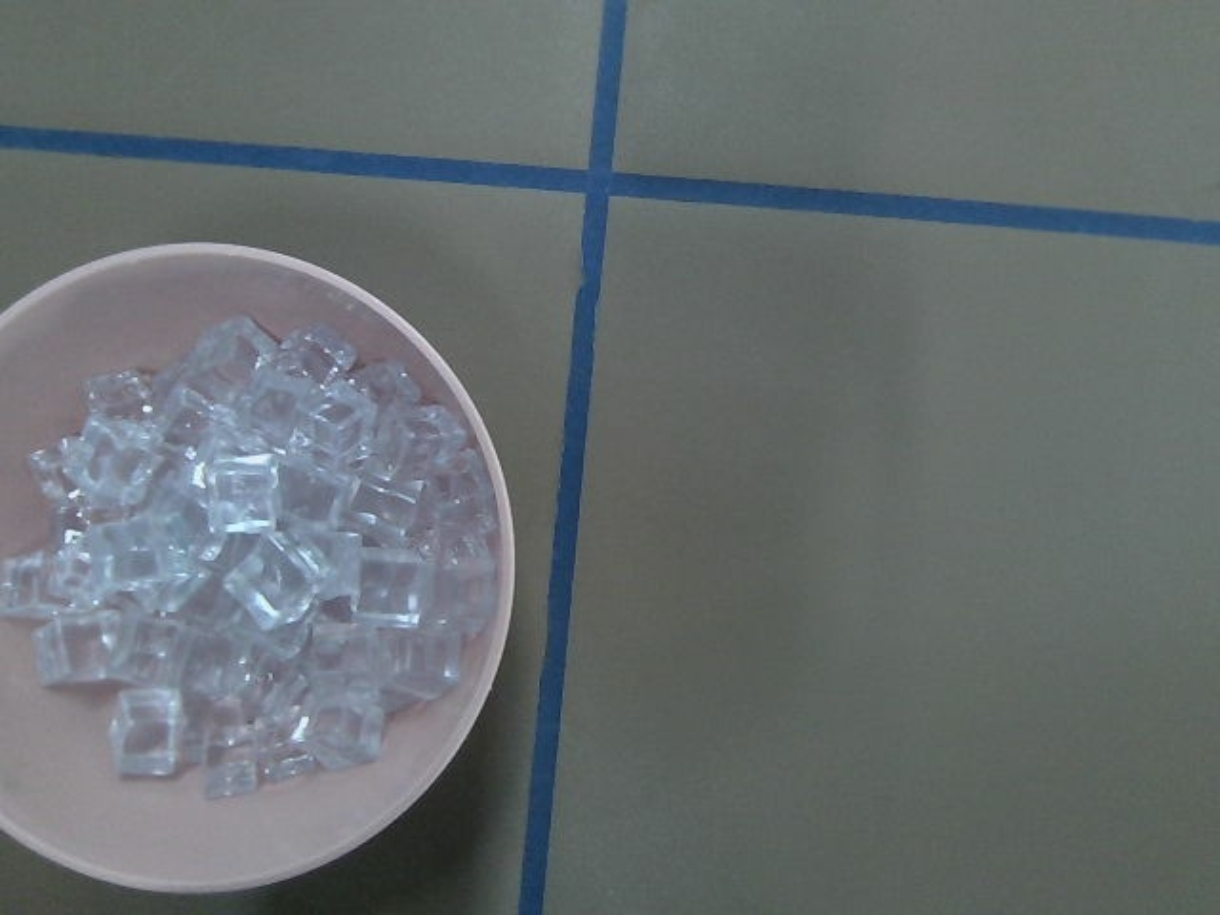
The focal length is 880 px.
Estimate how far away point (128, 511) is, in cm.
31.9
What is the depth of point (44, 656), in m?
0.32
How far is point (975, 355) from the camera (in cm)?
37.2
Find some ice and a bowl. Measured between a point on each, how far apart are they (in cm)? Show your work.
Ice: pixel (149, 723), depth ≈ 32.4 cm
Bowl: pixel (124, 309), depth ≈ 30.5 cm
Offset across the image ≈ 14.9 cm
Depth offset = 32.4 - 30.5 = 1.9 cm
Total distance = sqrt(offset across the image^2 + depth offset^2) = sqrt(14.9^2 + 1.9^2) = 15.0 cm
